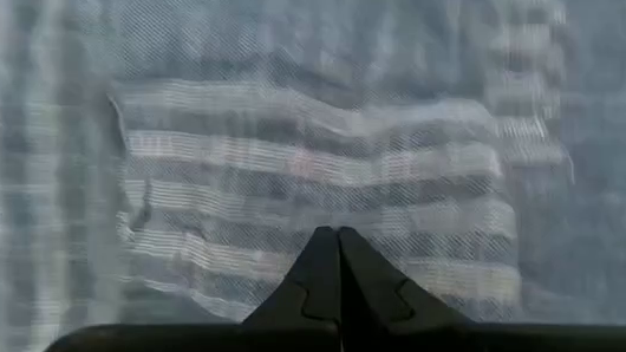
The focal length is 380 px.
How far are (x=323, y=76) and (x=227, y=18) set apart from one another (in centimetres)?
3.7

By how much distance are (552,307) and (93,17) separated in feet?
0.584

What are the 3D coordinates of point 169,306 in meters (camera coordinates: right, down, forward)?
(-0.044, 0.040, 0.115)

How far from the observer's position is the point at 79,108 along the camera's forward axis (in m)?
0.121

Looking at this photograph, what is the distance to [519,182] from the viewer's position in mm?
130

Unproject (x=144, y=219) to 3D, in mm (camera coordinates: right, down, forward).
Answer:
(-53, 14, 118)

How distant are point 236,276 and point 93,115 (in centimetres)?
7.0

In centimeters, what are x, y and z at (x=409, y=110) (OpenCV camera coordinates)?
(3.2, -2.2, 12.9)

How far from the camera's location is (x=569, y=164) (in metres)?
0.133

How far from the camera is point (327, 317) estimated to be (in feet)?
0.199

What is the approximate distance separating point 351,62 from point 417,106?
2.7 cm

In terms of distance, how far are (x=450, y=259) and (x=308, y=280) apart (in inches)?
2.61

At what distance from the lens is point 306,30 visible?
0.127 m

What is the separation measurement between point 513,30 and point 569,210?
0.066 meters

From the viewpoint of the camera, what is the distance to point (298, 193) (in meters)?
0.120

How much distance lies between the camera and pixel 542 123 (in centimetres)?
13.5

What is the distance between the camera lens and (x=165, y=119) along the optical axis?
120mm

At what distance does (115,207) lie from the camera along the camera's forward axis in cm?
11.8
